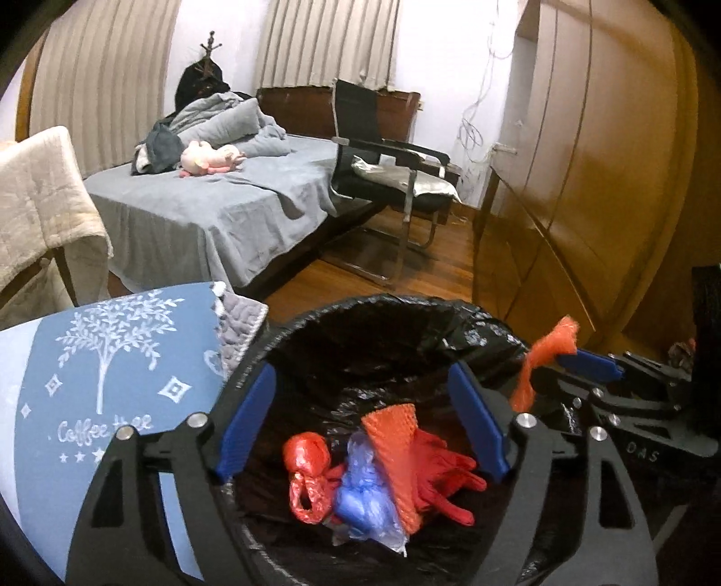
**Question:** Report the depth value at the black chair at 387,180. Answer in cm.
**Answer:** Depth: 113.3 centimetres.

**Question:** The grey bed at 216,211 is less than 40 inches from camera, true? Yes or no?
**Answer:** yes

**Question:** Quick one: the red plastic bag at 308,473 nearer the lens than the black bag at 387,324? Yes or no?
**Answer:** yes

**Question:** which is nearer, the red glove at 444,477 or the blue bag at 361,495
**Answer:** It's the blue bag.

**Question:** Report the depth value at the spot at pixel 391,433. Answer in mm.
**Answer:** It's 258 millimetres away.

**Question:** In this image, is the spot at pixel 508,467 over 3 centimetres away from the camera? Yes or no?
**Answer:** yes

